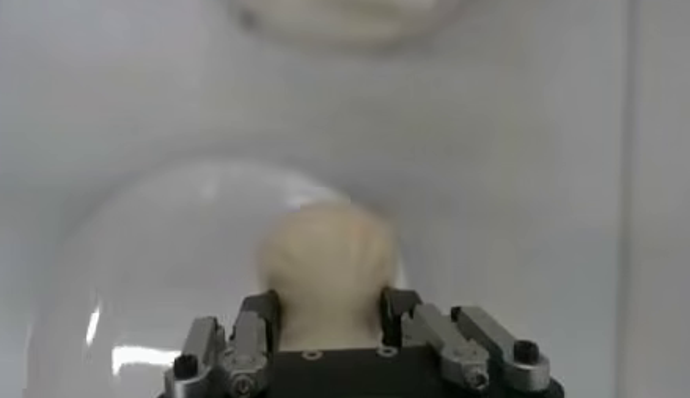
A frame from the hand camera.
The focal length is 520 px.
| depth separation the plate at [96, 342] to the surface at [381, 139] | 7.9 centimetres |
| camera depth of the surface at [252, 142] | 45.3 centimetres |
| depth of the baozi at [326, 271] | 23.2 centimetres |
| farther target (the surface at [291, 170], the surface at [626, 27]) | the surface at [626, 27] |
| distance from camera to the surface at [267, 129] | 45.8 centimetres |
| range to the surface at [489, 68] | 51.4 centimetres |
